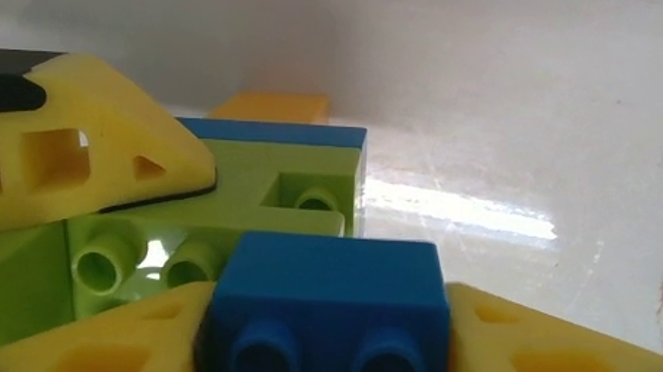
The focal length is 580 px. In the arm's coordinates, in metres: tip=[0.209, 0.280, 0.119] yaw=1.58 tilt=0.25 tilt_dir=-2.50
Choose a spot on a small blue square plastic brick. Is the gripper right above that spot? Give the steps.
Small blue square plastic brick: pixel (324, 346)
Spot straight below the gripper: (328, 310)
Error right in the image ≈ 0.002 m
Error up in the image ≈ 0.008 m (measured parallel to the ground, though from here the point appears below the landing spot)
Image right, in the arm's axes = (cos(yaw), sin(yaw)) = (cos(1.58), sin(1.58)) = (-0.009, 1.000)
Image up, in the arm's axes = (-sin(yaw), cos(yaw)) = (-1.000, -0.009)
Move = error right × image right + error up × image up = 0.002 × (-0.009, 1.000) + 0.008 × (-1.000, -0.009) = (-0.008, 0.002) m
Target = tip + move = (0.209, 0.280) + (-0.008, 0.002) = (0.201, 0.282) m
Length of the move = √((-0.008)² + 0.002²) = 0.008 m
Lined up (within 0.02 m)? 0.008 < 0.02, so yes
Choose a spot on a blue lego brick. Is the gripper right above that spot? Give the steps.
Blue lego brick: pixel (230, 130)
Spot straight below the gripper: (328, 310)
Error right in the image ≈ -0.032 m
Error up in the image ≈ 0.013 m
Image right, in the arm's axes = (cos(yaw), sin(yaw)) = (cos(1.58), sin(1.58)) = (-0.009, 1.000)
Image up, in the arm's axes = (-sin(yaw), cos(yaw)) = (-1.000, -0.009)
Move = error right × image right + error up × image up = -0.032 × (-0.009, 1.000) + 0.013 × (-1.000, -0.009) = (-0.013, -0.032) m
Target = tip + move = (0.209, 0.280) + (-0.013, -0.032) = (0.196, 0.248) m
Length of the move = √((-0.013)² + (-0.032)²) = 0.035 m
Lined up (within 0.02 m)? 0.035 ≥ 0.02, so no
